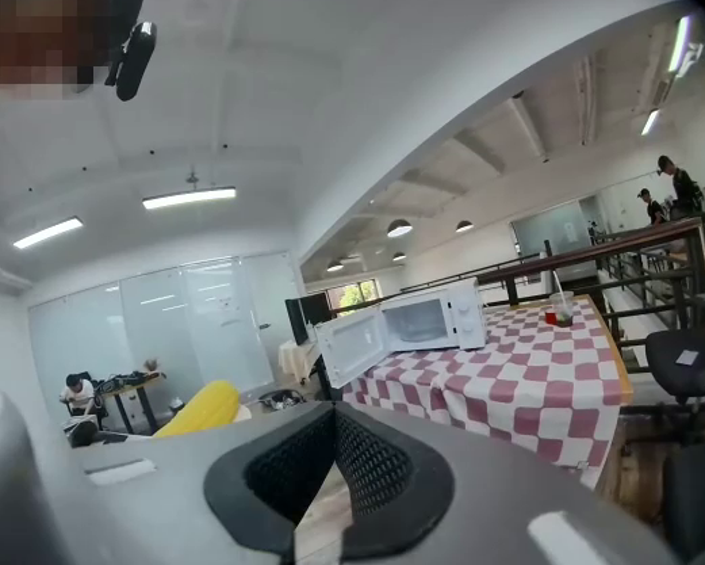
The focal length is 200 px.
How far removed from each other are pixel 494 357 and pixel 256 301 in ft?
11.674

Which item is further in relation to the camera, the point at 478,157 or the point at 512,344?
the point at 478,157

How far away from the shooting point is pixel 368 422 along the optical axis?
0.268 ft

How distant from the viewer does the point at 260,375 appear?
310.3cm

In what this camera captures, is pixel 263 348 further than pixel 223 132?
Yes

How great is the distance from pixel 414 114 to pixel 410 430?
2.188m

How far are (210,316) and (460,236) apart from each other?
6604 millimetres

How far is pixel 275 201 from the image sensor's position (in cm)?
393.4

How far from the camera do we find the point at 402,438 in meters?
0.068

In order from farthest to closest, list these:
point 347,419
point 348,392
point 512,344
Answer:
point 348,392 → point 512,344 → point 347,419

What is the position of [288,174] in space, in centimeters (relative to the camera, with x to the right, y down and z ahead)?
(-114.3, -201.9, 346.3)

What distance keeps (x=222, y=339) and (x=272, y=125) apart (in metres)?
3.443

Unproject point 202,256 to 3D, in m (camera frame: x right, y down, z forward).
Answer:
(-2.603, -0.489, 3.042)

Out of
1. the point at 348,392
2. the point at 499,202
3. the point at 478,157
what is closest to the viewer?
the point at 348,392

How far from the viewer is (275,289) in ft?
11.905

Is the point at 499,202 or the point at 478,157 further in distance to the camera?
the point at 499,202

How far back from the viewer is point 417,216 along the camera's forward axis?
5.890 metres

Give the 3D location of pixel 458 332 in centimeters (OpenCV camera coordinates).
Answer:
(40.6, 18.6, 72.8)

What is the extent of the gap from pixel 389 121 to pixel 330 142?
1067 mm

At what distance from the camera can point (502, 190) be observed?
15.648 ft

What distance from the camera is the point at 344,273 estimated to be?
6169mm

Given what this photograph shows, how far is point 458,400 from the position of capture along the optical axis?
498 millimetres

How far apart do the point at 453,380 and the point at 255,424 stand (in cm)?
62.6
